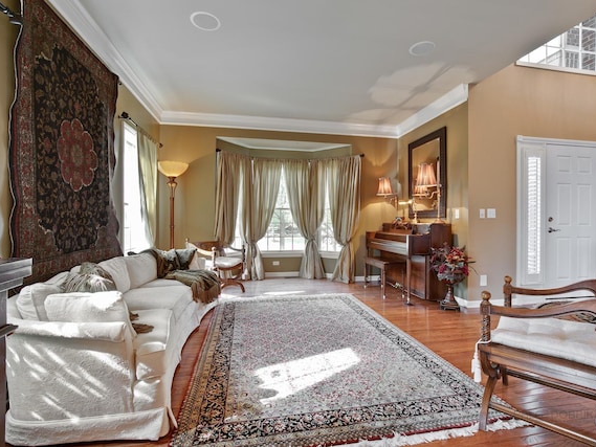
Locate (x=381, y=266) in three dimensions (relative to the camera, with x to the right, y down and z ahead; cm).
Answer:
(122, 62, 441)

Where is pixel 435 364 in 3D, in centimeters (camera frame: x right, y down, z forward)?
(103, 106, 226)

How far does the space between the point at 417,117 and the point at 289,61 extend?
2483 millimetres

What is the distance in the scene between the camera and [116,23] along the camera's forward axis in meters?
2.72

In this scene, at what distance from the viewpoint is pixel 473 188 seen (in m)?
3.74

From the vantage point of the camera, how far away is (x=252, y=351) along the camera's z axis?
2.56 meters

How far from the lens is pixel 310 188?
19.3 ft

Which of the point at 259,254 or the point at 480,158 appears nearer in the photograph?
the point at 480,158

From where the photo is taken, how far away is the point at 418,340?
2761 millimetres

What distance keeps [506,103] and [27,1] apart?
4763 millimetres

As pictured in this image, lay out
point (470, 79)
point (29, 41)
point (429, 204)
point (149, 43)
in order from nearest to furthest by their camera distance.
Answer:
point (29, 41) → point (149, 43) → point (470, 79) → point (429, 204)

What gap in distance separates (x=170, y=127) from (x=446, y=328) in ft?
15.7

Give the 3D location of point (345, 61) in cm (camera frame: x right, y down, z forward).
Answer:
(51, -175, 328)

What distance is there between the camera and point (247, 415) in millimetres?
1728

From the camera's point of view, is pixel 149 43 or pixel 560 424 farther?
pixel 149 43

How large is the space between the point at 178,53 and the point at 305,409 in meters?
3.42

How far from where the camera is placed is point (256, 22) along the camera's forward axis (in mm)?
2658

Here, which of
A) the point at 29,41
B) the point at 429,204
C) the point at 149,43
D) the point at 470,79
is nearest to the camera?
the point at 29,41

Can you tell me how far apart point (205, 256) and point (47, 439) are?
304 centimetres

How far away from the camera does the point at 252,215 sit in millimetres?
5660

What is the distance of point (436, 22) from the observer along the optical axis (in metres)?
2.60

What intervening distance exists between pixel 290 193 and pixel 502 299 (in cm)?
379

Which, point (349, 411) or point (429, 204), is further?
point (429, 204)
